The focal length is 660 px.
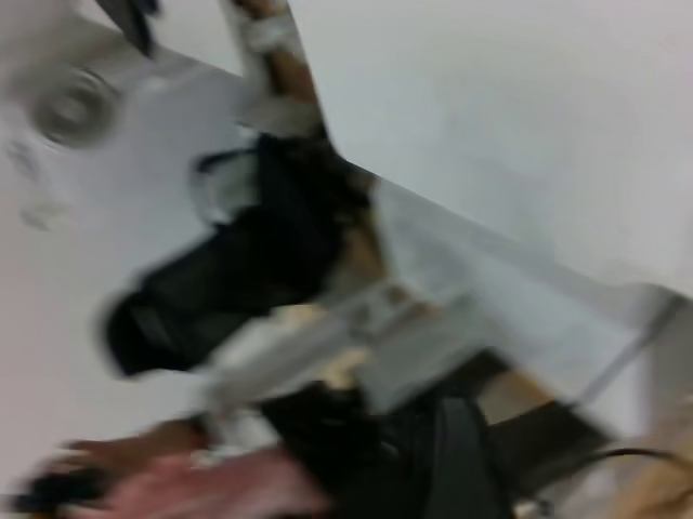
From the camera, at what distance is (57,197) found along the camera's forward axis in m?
2.77

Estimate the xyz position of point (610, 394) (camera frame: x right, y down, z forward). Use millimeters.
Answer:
(368, 177, 911)

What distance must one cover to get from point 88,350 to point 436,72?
2.91m

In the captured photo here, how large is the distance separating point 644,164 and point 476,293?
0.70m

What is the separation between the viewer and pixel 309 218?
5.720ft

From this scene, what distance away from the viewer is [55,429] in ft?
10.04

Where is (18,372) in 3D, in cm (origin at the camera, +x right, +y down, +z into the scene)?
(-144.9, 48.4, 298.7)

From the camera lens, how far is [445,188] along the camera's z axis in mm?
605

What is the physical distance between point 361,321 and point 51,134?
51.95 inches

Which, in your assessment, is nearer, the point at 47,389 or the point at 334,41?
the point at 334,41

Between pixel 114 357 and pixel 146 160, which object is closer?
pixel 114 357

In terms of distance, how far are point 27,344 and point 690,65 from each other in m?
3.10

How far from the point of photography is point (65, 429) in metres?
3.08

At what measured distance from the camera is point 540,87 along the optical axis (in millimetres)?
443

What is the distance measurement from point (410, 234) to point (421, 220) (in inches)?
2.74

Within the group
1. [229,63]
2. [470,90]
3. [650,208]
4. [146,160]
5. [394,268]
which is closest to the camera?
[650,208]

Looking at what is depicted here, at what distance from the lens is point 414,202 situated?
3.707 feet

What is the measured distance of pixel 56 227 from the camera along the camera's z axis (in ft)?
9.33

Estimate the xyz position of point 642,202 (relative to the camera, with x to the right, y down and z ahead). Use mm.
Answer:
(191, -40, 421)

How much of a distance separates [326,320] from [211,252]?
1.497 feet

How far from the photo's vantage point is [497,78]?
47.4 centimetres

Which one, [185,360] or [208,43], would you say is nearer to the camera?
[208,43]

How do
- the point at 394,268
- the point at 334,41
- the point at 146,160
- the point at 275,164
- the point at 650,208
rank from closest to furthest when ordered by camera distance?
the point at 650,208, the point at 334,41, the point at 394,268, the point at 275,164, the point at 146,160
